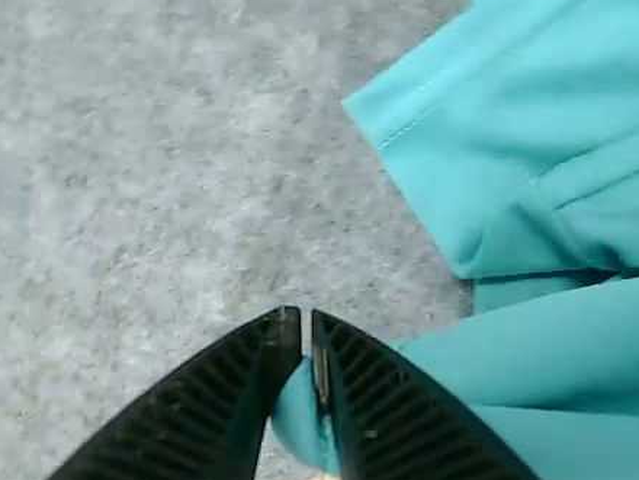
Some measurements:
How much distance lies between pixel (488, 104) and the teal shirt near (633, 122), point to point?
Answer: Around 4 centimeters, point to point.
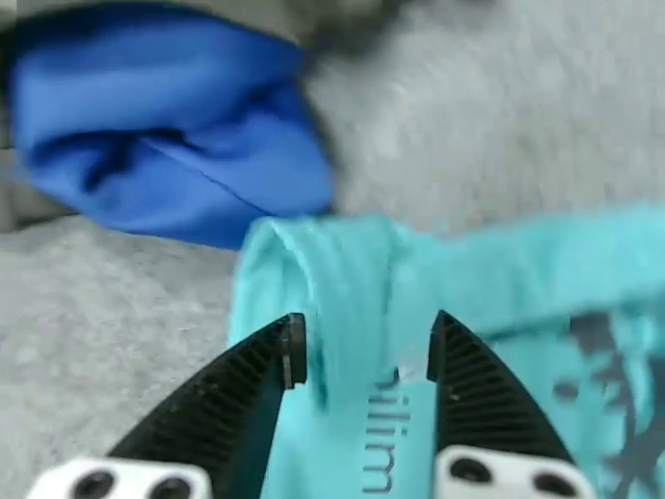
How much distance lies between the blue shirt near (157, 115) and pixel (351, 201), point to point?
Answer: Around 8 centimeters, point to point.
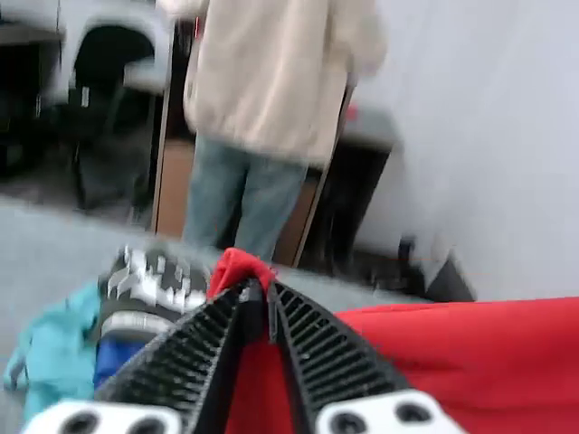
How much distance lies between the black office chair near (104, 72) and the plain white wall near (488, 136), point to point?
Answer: Around 166 centimeters, point to point.
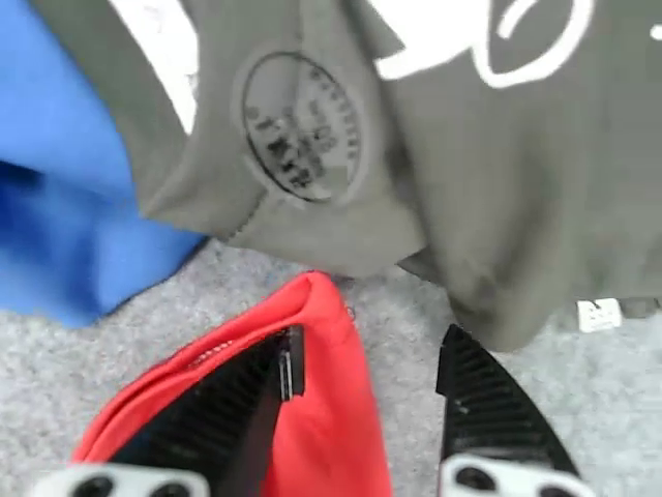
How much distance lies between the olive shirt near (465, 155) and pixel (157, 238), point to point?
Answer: Around 9 centimeters, point to point.
